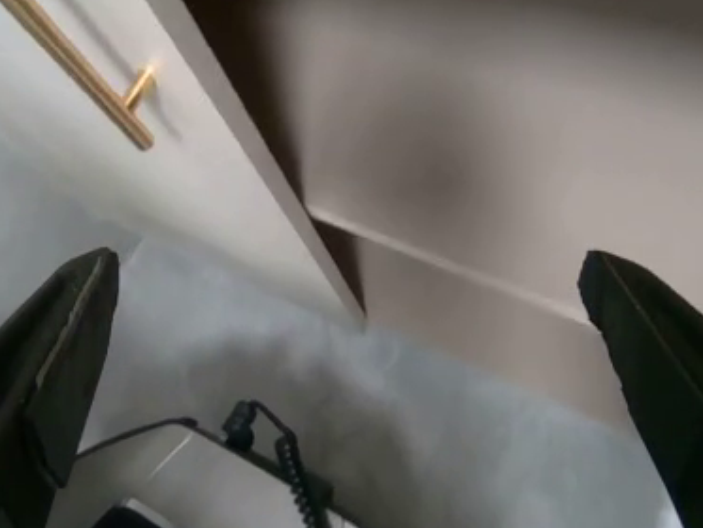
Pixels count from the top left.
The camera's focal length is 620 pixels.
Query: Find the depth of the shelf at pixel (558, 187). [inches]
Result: 17.5 inches
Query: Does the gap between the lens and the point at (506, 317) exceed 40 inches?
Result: No
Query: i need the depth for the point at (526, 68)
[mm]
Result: 480 millimetres
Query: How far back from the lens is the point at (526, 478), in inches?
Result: 29.9 inches
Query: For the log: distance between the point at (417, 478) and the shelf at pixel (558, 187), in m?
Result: 0.472 metres
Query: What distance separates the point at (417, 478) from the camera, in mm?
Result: 783 millimetres
